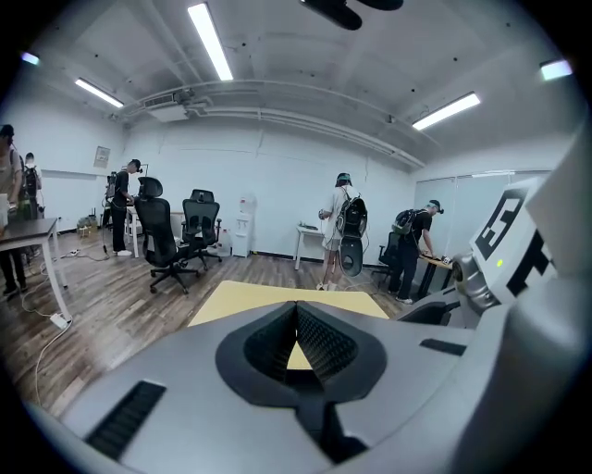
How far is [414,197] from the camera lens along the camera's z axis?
2.944 m

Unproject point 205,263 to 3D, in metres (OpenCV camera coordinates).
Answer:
(-1.361, 0.434, 1.913)

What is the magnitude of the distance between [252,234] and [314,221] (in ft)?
4.397

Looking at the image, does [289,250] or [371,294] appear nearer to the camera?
[371,294]

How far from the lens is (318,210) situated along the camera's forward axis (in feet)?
9.634

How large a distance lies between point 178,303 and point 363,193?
3.721 m

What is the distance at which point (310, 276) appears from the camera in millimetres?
2370

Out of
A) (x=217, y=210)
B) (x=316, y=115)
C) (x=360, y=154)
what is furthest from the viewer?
(x=360, y=154)

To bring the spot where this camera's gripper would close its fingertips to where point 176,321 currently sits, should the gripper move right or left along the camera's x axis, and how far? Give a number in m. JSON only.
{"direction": "left", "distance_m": 1.047}

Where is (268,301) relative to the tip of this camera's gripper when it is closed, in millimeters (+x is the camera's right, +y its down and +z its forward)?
(-94, 164, 320)

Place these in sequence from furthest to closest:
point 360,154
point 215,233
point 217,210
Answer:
point 360,154
point 215,233
point 217,210

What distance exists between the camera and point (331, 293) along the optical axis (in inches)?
20.75

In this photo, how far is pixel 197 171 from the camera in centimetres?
252.0

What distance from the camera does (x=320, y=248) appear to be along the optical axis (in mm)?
3088

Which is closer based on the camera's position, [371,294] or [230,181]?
[371,294]

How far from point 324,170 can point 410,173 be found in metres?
2.558

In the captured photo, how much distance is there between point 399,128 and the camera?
7.523 ft

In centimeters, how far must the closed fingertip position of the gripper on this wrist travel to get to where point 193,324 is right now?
34.6

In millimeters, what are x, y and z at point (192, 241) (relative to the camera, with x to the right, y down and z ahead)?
(-1151, 69, 1379)

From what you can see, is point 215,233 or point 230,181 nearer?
point 215,233

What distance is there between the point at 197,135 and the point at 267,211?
8.010ft

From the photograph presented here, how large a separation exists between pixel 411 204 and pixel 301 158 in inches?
123.67

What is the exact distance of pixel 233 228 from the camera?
104.58 inches

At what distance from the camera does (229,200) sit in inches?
106.29

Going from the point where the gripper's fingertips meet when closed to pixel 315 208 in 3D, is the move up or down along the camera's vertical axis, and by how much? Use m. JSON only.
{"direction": "up", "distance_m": 0.613}

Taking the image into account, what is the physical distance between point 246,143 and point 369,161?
2.820 m

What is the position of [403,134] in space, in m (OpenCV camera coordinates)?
(2.740, -2.531, 2.542)
